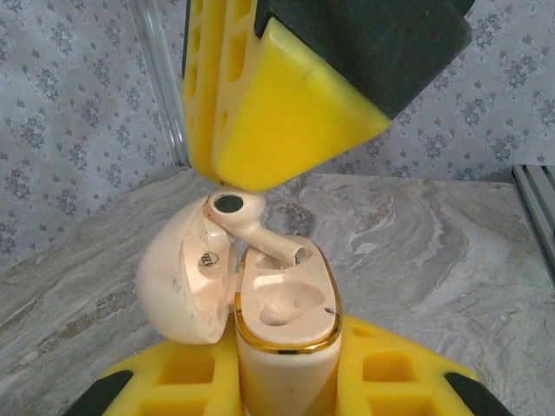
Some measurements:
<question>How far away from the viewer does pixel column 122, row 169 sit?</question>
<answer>Approximately 73.2 centimeters.</answer>
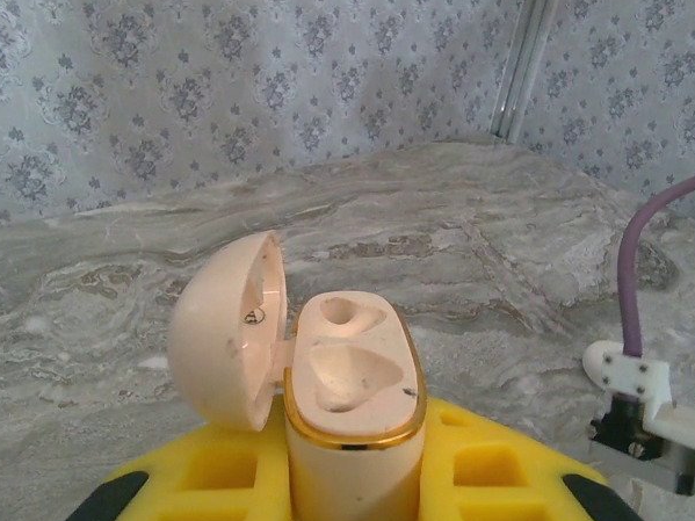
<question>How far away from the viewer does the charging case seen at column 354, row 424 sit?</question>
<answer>Approximately 6.3 centimeters.</answer>
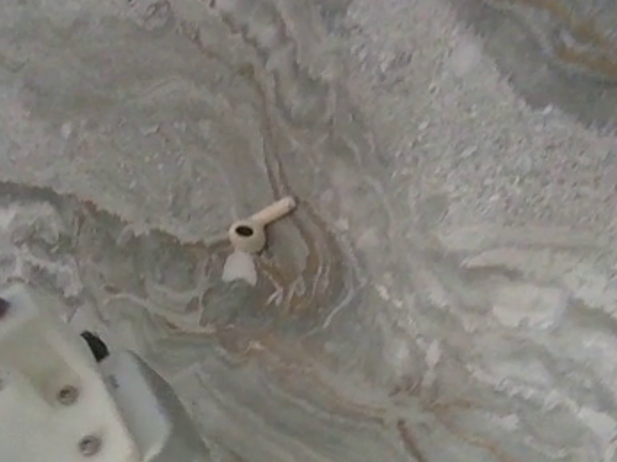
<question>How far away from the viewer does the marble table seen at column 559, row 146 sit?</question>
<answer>Approximately 22.5 centimeters.</answer>
